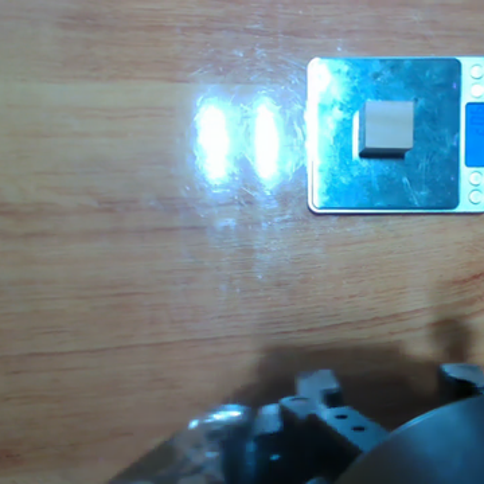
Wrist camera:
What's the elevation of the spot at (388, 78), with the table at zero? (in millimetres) approx. 18 millimeters
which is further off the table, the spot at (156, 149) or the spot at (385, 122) the spot at (385, 122)
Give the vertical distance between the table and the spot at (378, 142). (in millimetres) approx. 45 millimeters
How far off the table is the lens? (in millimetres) approx. 427 millimeters
